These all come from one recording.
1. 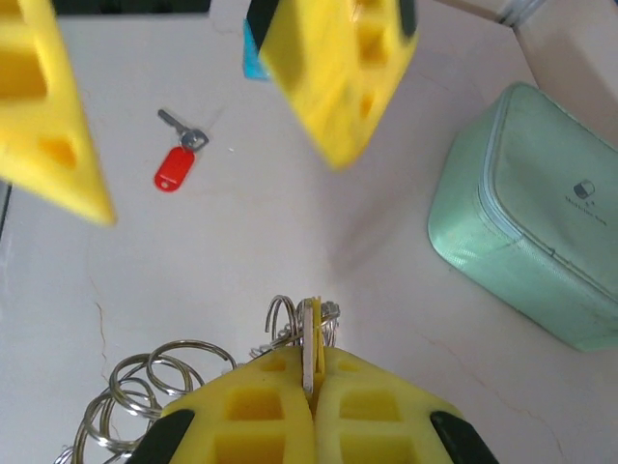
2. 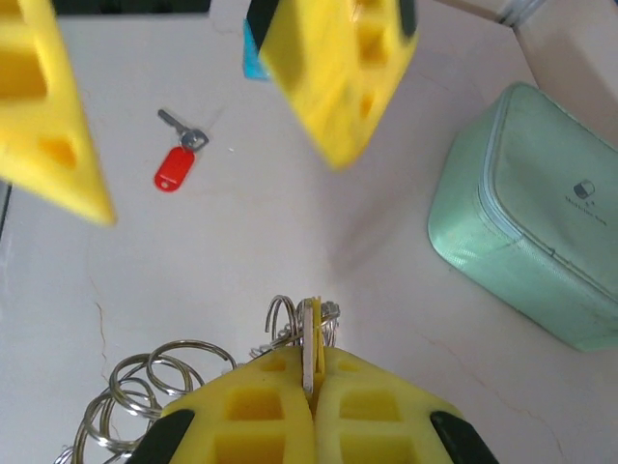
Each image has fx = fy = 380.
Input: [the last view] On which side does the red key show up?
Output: left
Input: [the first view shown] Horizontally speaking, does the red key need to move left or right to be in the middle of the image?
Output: right
